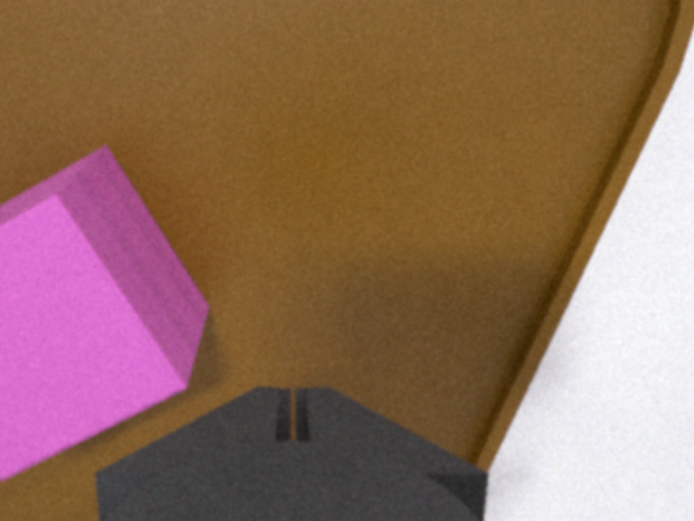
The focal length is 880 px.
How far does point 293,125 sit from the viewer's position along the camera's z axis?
9.99 inches

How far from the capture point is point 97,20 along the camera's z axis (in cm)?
24.2

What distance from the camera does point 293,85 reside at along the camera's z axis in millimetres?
250

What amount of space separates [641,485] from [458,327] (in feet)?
0.296

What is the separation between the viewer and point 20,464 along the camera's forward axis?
0.222 meters

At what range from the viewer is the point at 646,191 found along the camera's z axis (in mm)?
268

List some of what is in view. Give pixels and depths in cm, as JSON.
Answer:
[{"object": "cube", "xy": [47, 316], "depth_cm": 20.9}, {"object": "tray", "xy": [270, 147], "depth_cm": 25.5}]

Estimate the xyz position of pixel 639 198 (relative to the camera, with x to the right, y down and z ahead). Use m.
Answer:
(0.087, -0.018, 0.269)

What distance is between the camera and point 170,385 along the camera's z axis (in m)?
0.216

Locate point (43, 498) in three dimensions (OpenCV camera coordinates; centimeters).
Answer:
(-10.3, 8.1, 29.2)

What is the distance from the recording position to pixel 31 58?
0.244 m

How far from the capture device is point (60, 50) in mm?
244
